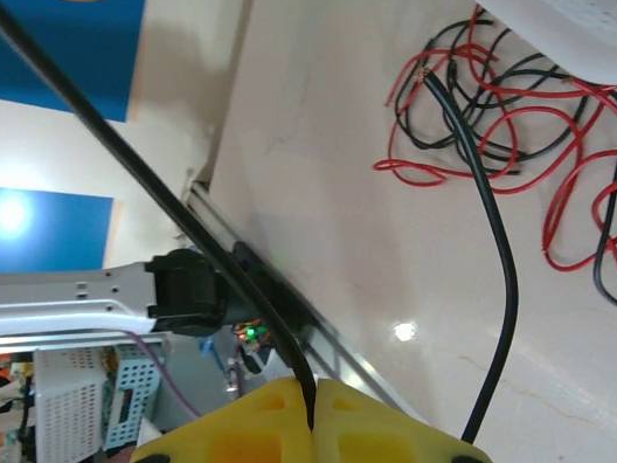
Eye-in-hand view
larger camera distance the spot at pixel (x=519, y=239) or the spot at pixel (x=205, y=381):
The spot at pixel (x=205, y=381)
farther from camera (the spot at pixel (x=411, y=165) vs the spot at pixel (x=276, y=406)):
The spot at pixel (x=411, y=165)
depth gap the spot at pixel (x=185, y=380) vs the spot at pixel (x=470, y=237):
0.436m
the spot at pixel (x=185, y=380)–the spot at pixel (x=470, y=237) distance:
0.599m
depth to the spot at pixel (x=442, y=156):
0.362m
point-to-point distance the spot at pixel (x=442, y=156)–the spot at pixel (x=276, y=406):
0.315m
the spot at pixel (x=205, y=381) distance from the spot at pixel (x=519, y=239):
0.547m
